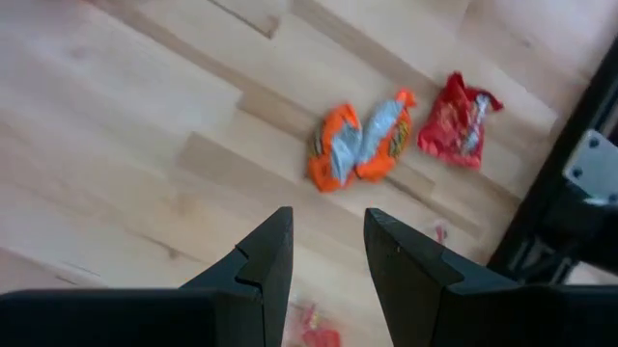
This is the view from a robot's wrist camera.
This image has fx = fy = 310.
foreground pick, pixel (x=337, y=146) vs pixel (x=489, y=263) = Pixel (x=337, y=146)
pixel (x=356, y=92) camera depth = 25 cm
camera range to pixel (x=467, y=226) = 30 cm
real distance pixel (x=263, y=319) to pixel (x=402, y=171) = 23 cm
pixel (x=402, y=171) z distance from camera = 27 cm
farther from viewpoint pixel (x=263, y=319) vs pixel (x=527, y=105) = Pixel (x=527, y=105)
estimated 3D distance, pixel (x=356, y=92) to pixel (x=527, y=105) = 17 cm
